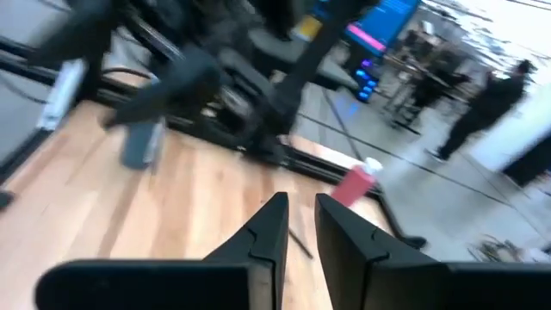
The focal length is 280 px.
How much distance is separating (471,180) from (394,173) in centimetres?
223.1

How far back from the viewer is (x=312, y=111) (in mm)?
3411

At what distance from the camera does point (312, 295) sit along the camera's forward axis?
442mm

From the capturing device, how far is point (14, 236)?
308 mm

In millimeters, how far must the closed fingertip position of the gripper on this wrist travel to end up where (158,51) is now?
174

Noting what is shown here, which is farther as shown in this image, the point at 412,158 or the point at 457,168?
the point at 457,168

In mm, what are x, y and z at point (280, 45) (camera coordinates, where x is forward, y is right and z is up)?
(944, 15, 373)

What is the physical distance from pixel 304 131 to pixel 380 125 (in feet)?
6.488

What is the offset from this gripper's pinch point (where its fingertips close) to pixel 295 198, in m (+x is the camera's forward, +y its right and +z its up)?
(0.501, 0.033, -0.074)

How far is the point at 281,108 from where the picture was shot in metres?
0.553

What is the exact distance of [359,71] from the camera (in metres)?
4.572

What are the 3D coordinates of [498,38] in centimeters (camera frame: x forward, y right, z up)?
(435.9, 350.7, 184.4)

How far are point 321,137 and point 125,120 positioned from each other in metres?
2.919

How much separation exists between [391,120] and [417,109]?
0.440m

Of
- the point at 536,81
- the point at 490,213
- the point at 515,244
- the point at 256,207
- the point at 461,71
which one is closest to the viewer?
the point at 256,207

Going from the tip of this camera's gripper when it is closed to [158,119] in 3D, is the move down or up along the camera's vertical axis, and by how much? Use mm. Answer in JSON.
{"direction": "up", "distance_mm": 44}

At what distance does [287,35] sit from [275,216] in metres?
0.292

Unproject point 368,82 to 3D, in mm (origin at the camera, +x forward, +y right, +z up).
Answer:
(4472, 1478, 1176)

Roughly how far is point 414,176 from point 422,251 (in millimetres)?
3100

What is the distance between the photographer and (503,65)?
4390 mm

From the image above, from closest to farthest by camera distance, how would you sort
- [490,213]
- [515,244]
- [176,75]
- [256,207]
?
1. [176,75]
2. [256,207]
3. [515,244]
4. [490,213]

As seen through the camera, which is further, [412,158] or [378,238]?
[412,158]

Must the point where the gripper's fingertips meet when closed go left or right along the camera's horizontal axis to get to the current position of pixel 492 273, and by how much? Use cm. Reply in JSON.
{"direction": "right", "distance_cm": 1.7}

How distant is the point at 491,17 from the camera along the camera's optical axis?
4339mm

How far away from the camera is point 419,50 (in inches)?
175.97

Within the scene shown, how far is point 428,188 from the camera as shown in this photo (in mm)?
3408

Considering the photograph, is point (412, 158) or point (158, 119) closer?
point (158, 119)
